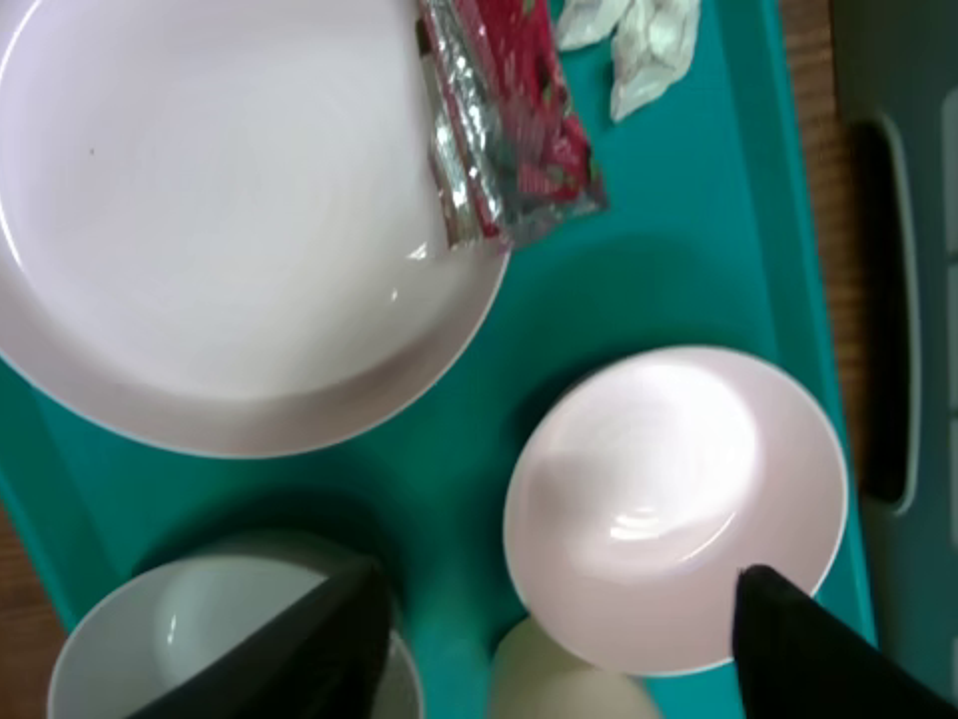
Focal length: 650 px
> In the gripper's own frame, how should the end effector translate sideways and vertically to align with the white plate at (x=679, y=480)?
4.7 cm to the right, 8.8 cm down
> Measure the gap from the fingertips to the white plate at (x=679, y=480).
17.6 cm
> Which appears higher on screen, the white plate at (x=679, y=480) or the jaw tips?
the white plate at (x=679, y=480)
